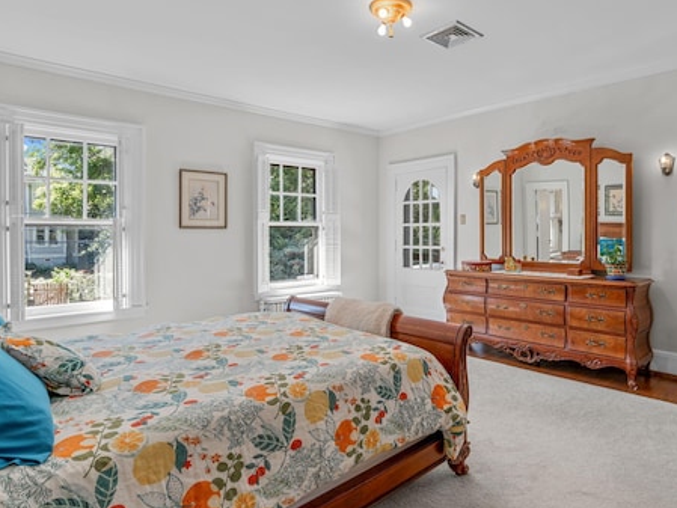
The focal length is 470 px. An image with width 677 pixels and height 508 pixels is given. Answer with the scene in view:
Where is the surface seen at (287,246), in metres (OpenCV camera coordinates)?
(-0.58, -0.10, 5.64)

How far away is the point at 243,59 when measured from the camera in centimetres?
381

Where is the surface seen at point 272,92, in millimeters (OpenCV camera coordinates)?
(-642, -1607, 4703)

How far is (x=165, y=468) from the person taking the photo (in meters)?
1.53

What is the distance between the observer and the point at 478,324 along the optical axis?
15.3 ft

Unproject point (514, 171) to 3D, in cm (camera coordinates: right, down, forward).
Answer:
(184, -87, 473)

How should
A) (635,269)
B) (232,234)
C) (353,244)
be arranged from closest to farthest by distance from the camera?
(635,269)
(232,234)
(353,244)

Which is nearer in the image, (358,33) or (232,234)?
(358,33)

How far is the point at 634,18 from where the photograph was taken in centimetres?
288

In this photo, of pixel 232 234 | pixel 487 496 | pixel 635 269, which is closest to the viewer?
pixel 487 496

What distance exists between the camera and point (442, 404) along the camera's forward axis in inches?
92.0

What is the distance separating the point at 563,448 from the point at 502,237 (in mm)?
2591

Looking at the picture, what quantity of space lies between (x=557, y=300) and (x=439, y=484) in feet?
7.54

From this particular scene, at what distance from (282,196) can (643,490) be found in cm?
434

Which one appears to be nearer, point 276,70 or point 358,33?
point 358,33

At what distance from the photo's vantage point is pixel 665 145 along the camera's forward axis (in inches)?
147

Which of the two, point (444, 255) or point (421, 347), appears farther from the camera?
point (444, 255)

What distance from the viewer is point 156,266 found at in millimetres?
4645

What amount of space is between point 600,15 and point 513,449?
9.08ft

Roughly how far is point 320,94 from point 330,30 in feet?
4.89

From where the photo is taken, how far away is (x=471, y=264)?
4.90 meters

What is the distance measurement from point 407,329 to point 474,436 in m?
0.85

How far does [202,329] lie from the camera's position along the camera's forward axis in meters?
2.97
